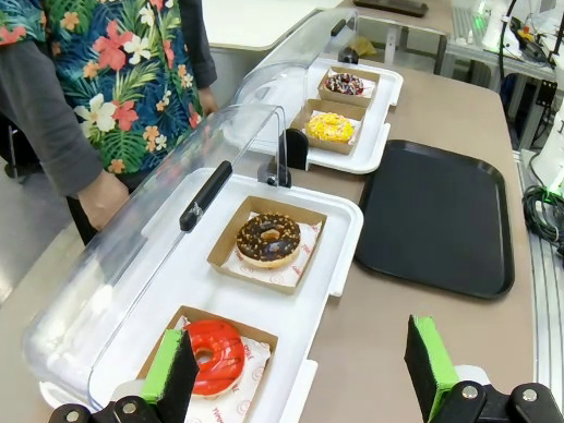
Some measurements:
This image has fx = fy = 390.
From where the picture was taken, the point at [379, 391] is about sixteen inches away.
The depth at the point at [523, 14] is seventy-six inches.
A string stretched from the point at [196, 294] to the point at [523, 14] would measure one hundred inches.
The distance between the lens and the point at [171, 359] is five inches.
Along the camera's viewing axis, the point at [96, 326] is thirteen inches out.
Of the point at [196, 294] and the point at [411, 84], the shallower in depth is the point at [196, 294].
Taking depth into account, the point at [96, 326] and the point at [171, 359] are ten inches apart.
The estimated depth of the point at [59, 309] from the camera is twelve inches.
